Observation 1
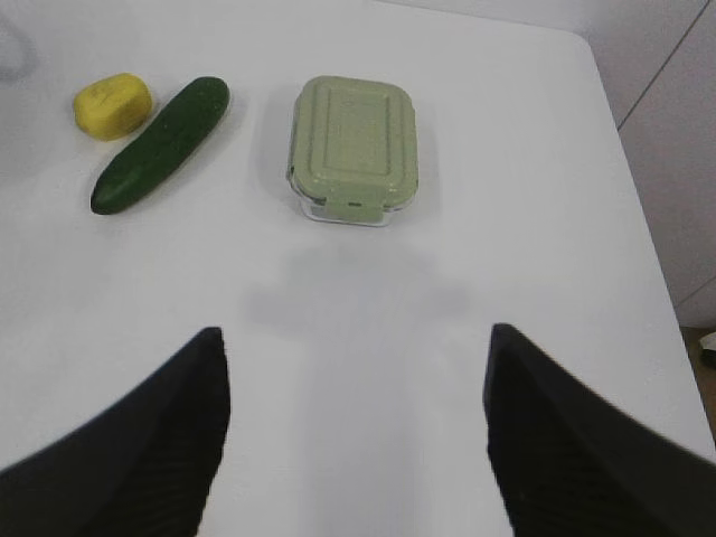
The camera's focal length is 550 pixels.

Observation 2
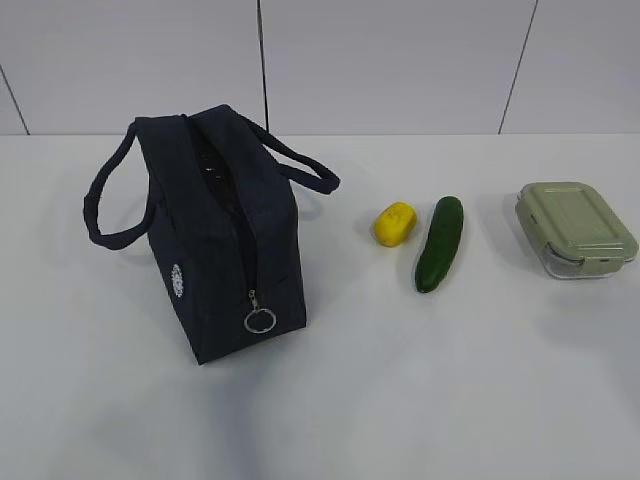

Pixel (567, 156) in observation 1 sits 22.3 inches from the camera.
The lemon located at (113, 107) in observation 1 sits 18.6 inches from the camera.
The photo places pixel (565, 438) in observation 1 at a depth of 3.1 inches.
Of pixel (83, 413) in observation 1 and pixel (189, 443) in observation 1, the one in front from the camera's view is pixel (189, 443) in observation 1.
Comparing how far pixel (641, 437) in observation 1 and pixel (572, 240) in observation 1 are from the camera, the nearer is pixel (641, 437) in observation 1.
